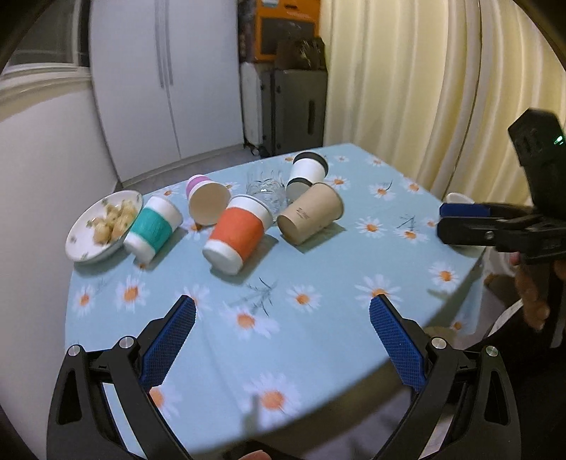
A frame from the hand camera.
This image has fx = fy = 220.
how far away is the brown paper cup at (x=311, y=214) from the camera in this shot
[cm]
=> 30.2 cm, roughly.
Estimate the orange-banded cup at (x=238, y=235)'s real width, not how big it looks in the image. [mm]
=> Somewhere near 62 mm.
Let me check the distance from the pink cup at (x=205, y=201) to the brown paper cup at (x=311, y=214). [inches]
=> I'd say 6.6 in.
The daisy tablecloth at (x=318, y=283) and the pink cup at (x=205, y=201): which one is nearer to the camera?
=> It looks like the daisy tablecloth is nearer.
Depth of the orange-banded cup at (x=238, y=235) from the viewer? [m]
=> I'd say 0.268 m.
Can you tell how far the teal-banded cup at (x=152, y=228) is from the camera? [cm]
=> 28.2 cm.
